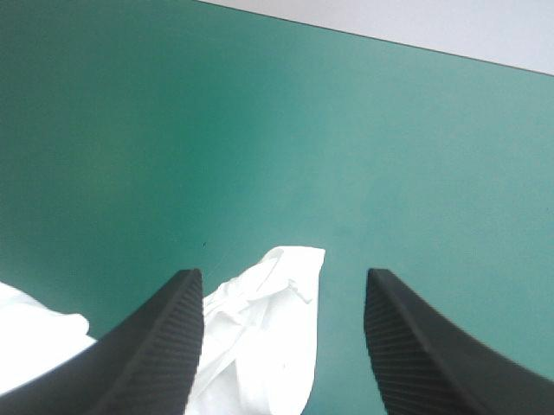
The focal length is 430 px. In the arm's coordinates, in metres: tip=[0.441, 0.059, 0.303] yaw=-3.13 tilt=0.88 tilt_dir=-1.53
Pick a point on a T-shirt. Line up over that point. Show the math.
T-shirt: pixel (269, 345)
Spot straight below the gripper: (284, 377)
Error right in the image ≈ -0.011 m
Error up in the image ≈ 0.021 m
Image right, in the arm's axes = (cos(yaw), sin(yaw)) = (cos(-3.13), sin(-3.13)) = (-1.000, -0.012)
Image up, in the arm's axes = (-sin(yaw), cos(yaw)) = (0.012, -1.000)
Move = error right × image right + error up × image up = -0.011 × (-1.000, -0.012) + 0.021 × (0.012, -1.000) = (0.011, -0.021) m
Goal = tip + move = (0.441, 0.059) + (0.011, -0.021) = (0.452, 0.038) m
Distance to move = √(0.011² + (-0.021)²) = 0.024 m
Lined up before moving (within 0.02 m)? 0.024 ≥ 0.02, so no
